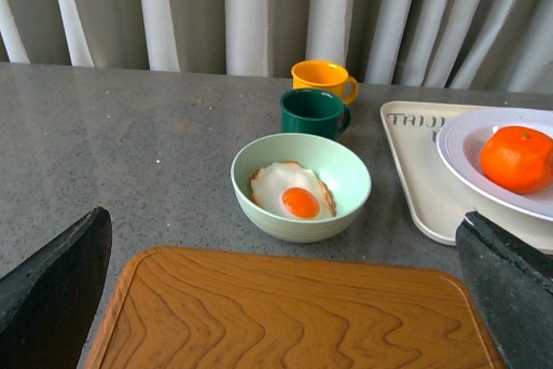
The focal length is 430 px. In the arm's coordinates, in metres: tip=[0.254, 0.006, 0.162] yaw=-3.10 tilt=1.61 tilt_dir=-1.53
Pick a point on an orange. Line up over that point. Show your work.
Orange: at (521, 159)
Going straight down, the gripper lands: below the picture
Error right in the picture ≈ 0.276 m
Error up in the picture ≈ 0.281 m
Picture right, in the arm's axes = (cos(yaw), sin(yaw)) = (cos(-3.10), sin(-3.10)) = (-0.999, -0.042)
Picture up, in the arm's axes = (-sin(yaw), cos(yaw)) = (0.042, -0.999)
Move = error right × picture right + error up × picture up = 0.276 × (-0.999, -0.042) + 0.281 × (0.042, -0.999) = (-0.264, -0.292) m
New position = tip + move = (0.254, 0.006) + (-0.264, -0.292) = (-0.010, -0.286) m
Distance to move = √((-0.264)² + (-0.292)²) = 0.394 m
Lined up already (within 0.02 m)? 0.394 ≥ 0.02, so no
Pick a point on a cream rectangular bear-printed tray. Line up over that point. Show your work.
Cream rectangular bear-printed tray: at (440, 199)
Going straight down, the gripper lands: below the picture
Error right in the picture ≈ 0.209 m
Error up in the picture ≈ 0.285 m
Picture right, in the arm's axes = (cos(yaw), sin(yaw)) = (cos(-3.10), sin(-3.10)) = (-0.999, -0.042)
Picture up, in the arm's axes = (-sin(yaw), cos(yaw)) = (0.042, -0.999)
Move = error right × picture right + error up × picture up = 0.209 × (-0.999, -0.042) + 0.285 × (0.042, -0.999) = (-0.197, -0.293) m
New position = tip + move = (0.254, 0.006) + (-0.197, -0.293) = (0.057, -0.287) m
Distance to move = √((-0.197)² + (-0.293)²) = 0.353 m
Lined up already (within 0.02 m)? 0.353 ≥ 0.02, so no
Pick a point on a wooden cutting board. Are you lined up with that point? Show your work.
Wooden cutting board: at (195, 315)
Going straight down, the gripper lands: below the picture
Error right in the picture ≈ -0.036 m
Error up in the picture ≈ 0.140 m
Picture right, in the arm's axes = (cos(yaw), sin(yaw)) = (cos(-3.10), sin(-3.10)) = (-0.999, -0.042)
Picture up, in the arm's axes = (-sin(yaw), cos(yaw)) = (0.042, -0.999)
Move = error right × picture right + error up × picture up = -0.036 × (-0.999, -0.042) + 0.140 × (0.042, -0.999) = (0.042, -0.138) m
New position = tip + move = (0.254, 0.006) + (0.042, -0.138) = (0.296, -0.132) m
Distance to move = √(0.042² + (-0.138)²) = 0.144 m
Lined up (within 0.02 m)? 0.144 ≥ 0.02, so no
